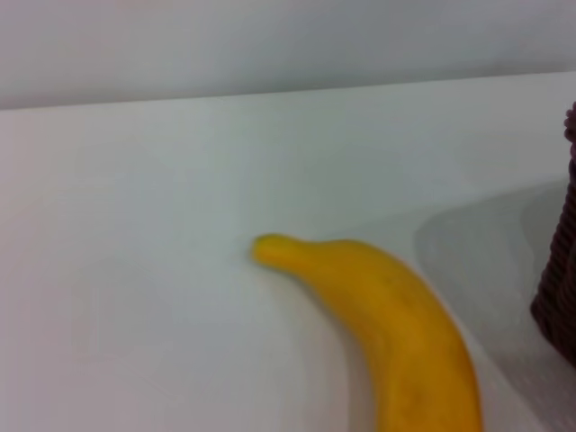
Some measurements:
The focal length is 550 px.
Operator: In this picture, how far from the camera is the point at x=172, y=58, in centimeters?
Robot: From the lens, the point at x=172, y=58 is about 36.8 cm away.
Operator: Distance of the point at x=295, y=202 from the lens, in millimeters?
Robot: In camera coordinates, the point at x=295, y=202 has a depth of 309 mm.
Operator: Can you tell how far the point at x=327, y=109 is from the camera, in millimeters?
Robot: From the viewpoint of this photo, the point at x=327, y=109 is 384 mm away.
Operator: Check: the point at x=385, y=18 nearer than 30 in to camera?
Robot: Yes
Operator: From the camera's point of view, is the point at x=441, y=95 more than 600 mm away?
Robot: No
